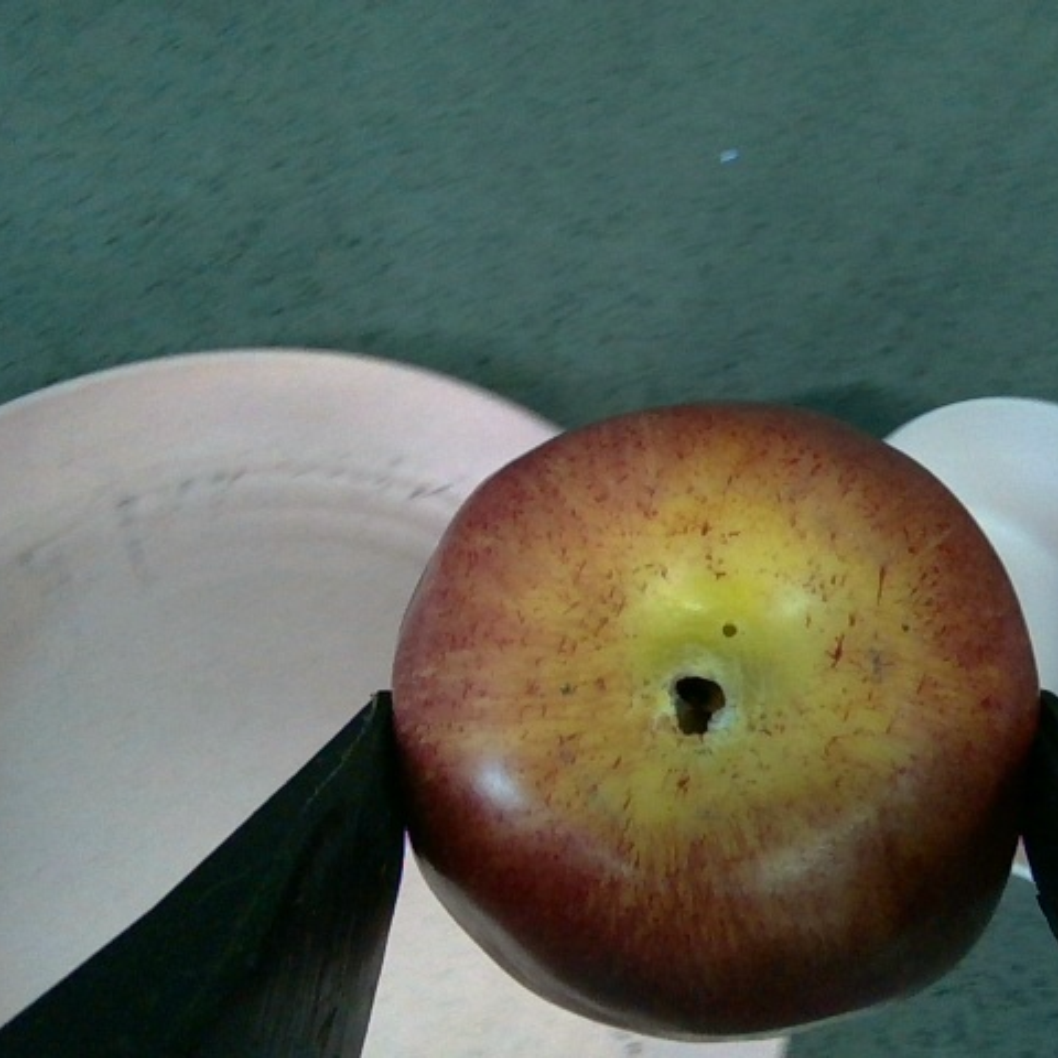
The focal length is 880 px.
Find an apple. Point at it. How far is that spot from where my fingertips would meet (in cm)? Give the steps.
Where the fingertips would meet: pixel (699, 727), depth: about 10.2 cm
Apple: pixel (719, 693), depth: about 8.5 cm
Ahead = object depth - fingertip depth = 8.5 - 10.2 = -1.7 cm
Right of the fingertips: about 0.1 cm
Down from the fingertips: about -0.7 cm
Straight-line distance = sqrt(ahead^2 + right^2 + down^2) = sqrt((-1.7)^2 + 0.1^2 + (-0.7)^2) = 1.8 cm
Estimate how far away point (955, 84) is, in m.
0.336
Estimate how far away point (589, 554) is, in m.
0.090
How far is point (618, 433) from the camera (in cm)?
9.8
